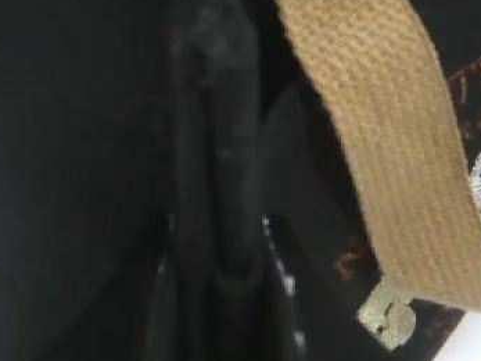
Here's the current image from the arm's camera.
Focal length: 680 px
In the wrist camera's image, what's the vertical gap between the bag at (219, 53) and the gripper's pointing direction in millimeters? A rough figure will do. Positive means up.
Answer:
46
